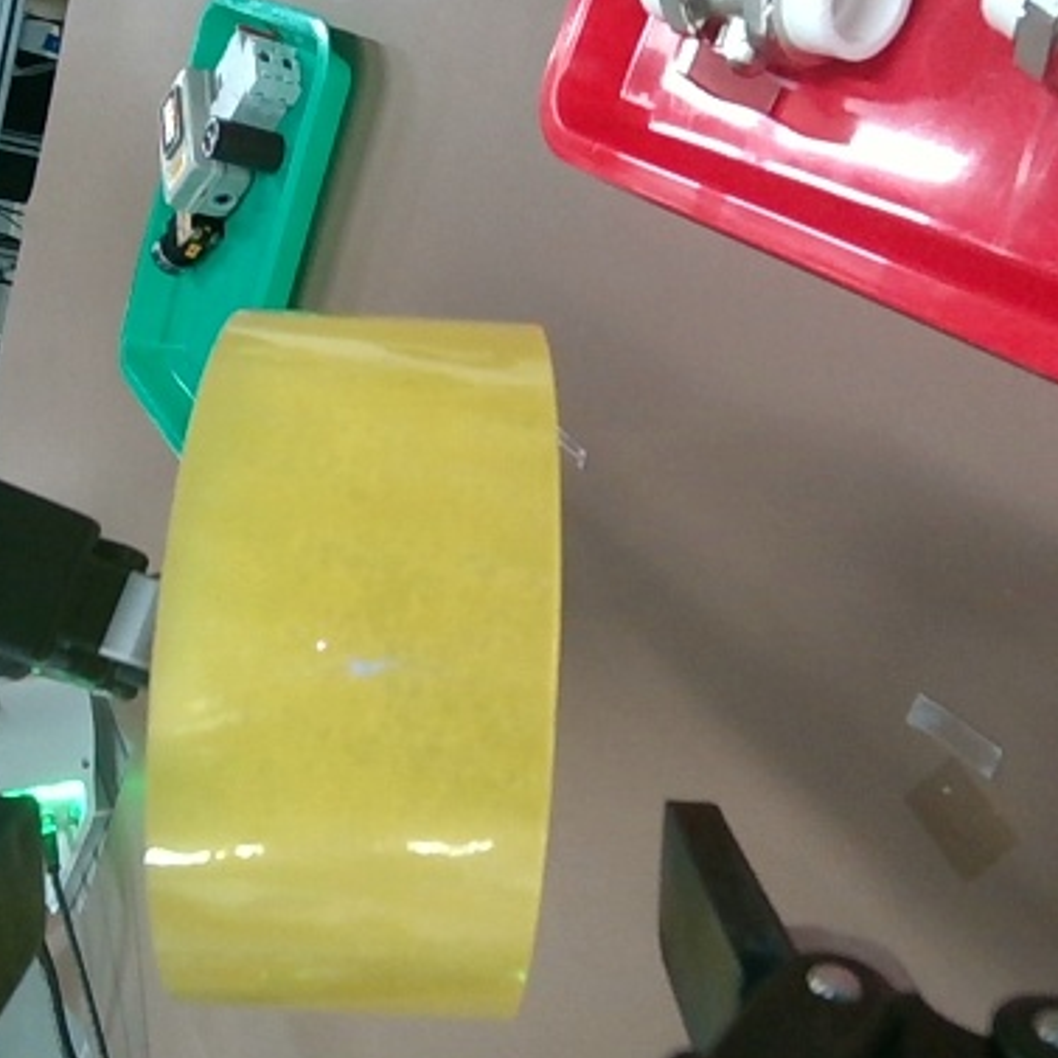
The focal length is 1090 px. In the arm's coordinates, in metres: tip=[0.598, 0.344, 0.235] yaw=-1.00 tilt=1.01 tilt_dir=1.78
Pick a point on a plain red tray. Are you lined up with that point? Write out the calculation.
Plain red tray: pixel (969, 197)
Where the gripper would land if it went straight down: (364, 829)
Offset right in the image ~ -0.022 m (measured in the arm's xy plane; from this camera angle, the point appears right of the landing spot)
Offset up in the image ~ 0.164 m
Image right, in the arm's axes = (cos(yaw), sin(yaw)) = (cos(-1.00), sin(-1.00)) = (0.540, -0.841)
Image up, in the arm's axes = (-sin(yaw), cos(yaw)) = (0.841, 0.540)
Move = offset right * image right + offset up * image up = -0.022 * (0.540, -0.841) + 0.164 * (0.841, 0.540) = (0.126, 0.107) m
Goal = tip + move = (0.598, 0.344) + (0.126, 0.107) = (0.724, 0.451) m
Length of the move = sqrt(0.126**2 + 0.107**2) = 0.165 m
Lined up (within 0.02 m)? 0.165 >= 0.02, so no
